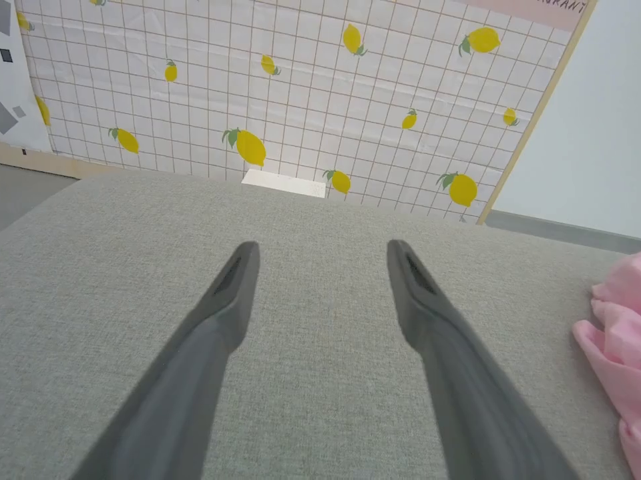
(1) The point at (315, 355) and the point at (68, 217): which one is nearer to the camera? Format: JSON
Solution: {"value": "point at (315, 355)"}
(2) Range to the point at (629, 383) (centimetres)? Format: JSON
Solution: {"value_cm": 21.6}
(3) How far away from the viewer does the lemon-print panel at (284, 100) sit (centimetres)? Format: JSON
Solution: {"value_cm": 75.0}
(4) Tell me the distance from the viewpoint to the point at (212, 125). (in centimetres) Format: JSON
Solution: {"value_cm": 79.2}
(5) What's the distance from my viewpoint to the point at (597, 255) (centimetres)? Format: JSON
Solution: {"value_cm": 40.3}
